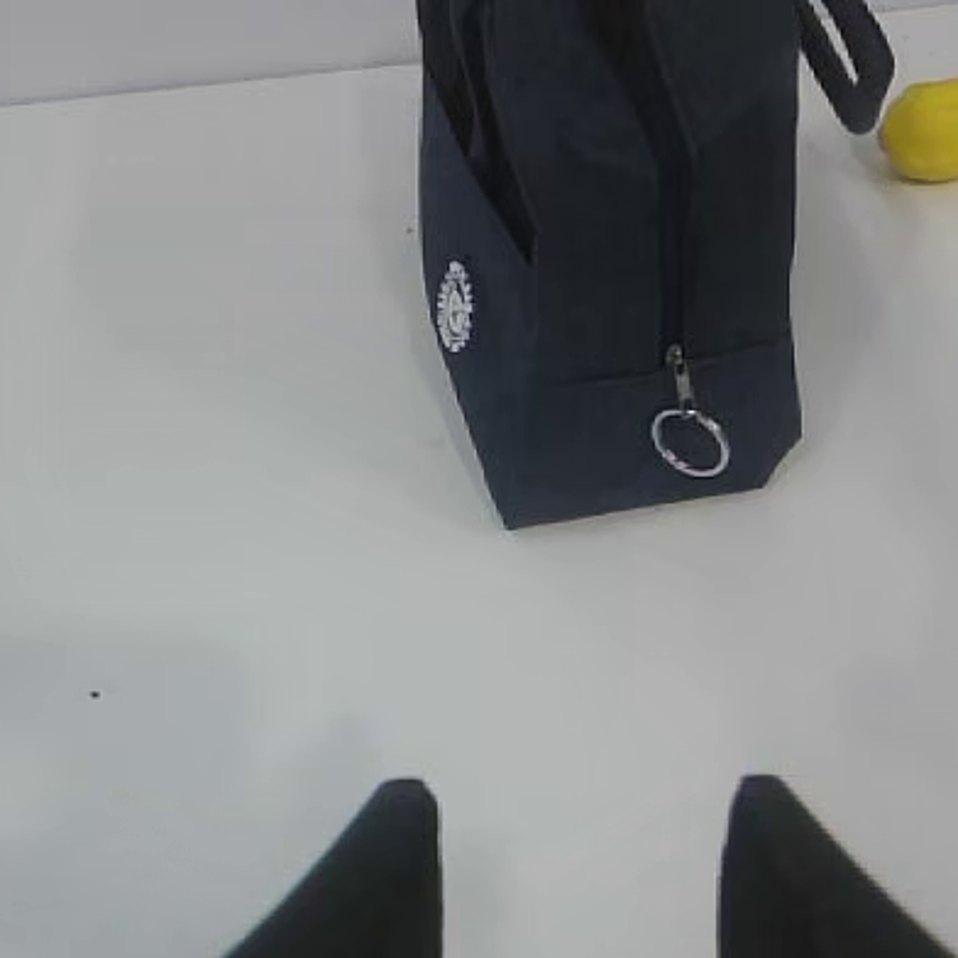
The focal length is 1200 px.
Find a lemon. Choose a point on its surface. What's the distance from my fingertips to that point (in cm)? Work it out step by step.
Where the fingertips would meet: pixel (584, 901), depth ≈ 12.0 cm
Lemon: pixel (944, 128), depth ≈ 59.9 cm
Ahead = object depth − fingertip depth = 59.9 − 12.0 = 47.9 cm
Right of the fingertips ≈ 18.9 cm
Down from the fingertips ≈ -24.2 cm
Straight-line distance = √(ahead² + right² + down²) = √(47.9² + 18.9² + (-24.2)²) = 56.9 cm
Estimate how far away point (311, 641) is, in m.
0.445
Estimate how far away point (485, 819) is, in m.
0.400
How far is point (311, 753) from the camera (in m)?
0.415
